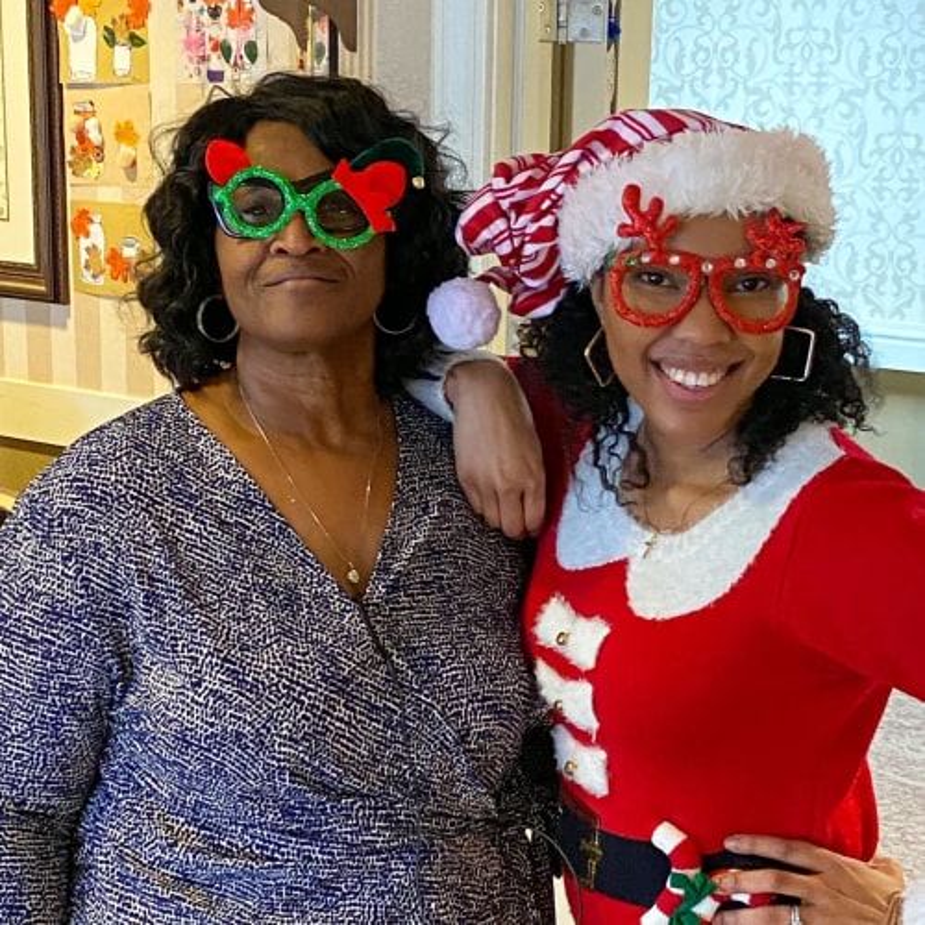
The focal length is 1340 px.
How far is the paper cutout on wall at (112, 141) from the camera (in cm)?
246.3
